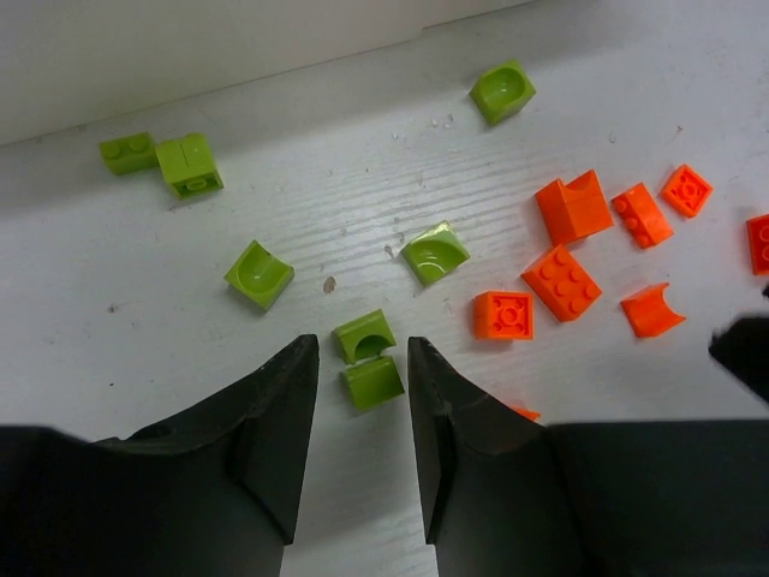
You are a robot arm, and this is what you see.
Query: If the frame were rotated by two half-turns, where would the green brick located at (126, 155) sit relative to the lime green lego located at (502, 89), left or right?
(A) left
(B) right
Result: A
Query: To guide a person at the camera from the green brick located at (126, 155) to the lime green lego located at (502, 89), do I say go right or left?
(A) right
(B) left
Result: A
